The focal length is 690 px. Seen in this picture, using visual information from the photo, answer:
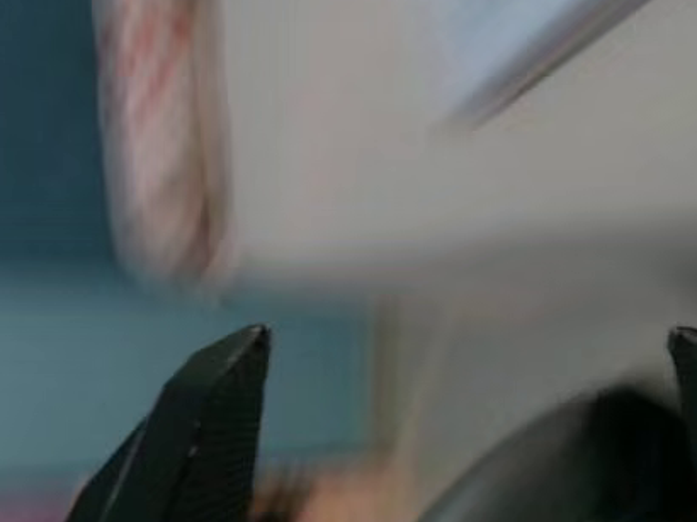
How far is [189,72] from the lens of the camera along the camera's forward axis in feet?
3.241

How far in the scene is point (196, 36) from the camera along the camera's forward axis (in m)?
0.998

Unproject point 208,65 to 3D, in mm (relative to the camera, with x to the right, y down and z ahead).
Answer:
(-195, -277, 989)

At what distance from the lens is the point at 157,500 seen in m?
0.073

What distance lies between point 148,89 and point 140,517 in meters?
0.977

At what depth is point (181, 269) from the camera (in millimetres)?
1004

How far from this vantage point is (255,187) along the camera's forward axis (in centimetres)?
77.0

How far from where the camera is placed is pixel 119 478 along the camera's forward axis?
7.6 cm

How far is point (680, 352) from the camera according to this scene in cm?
10.4

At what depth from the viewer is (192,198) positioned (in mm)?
1006

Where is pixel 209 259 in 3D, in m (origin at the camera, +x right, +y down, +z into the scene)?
(-0.197, -0.003, 1.013)

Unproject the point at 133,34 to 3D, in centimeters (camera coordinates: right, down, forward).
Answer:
(-29.6, -31.4, 98.2)

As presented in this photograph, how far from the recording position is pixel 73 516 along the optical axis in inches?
2.91
